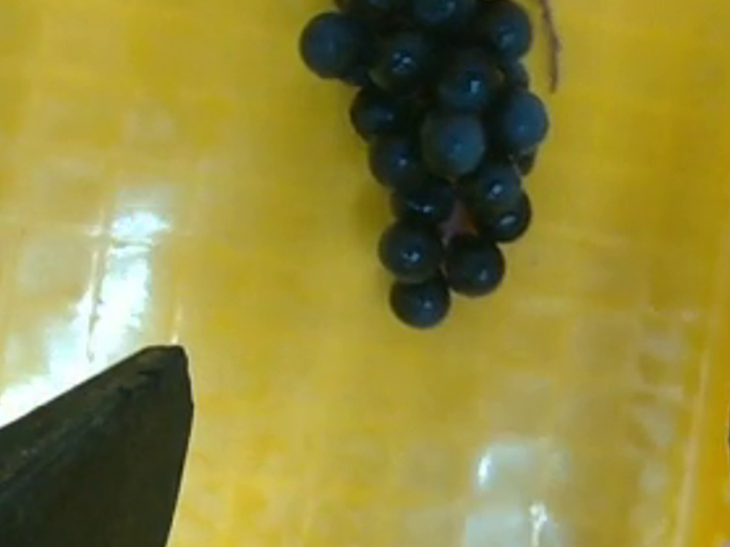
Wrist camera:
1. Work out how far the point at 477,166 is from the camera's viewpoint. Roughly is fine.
About 28 cm from the camera.
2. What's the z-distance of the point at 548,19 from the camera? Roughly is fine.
Roughly 31 cm from the viewpoint.
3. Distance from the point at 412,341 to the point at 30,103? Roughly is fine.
Approximately 13 cm.
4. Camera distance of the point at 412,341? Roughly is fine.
Around 31 cm.
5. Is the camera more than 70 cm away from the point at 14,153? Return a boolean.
False
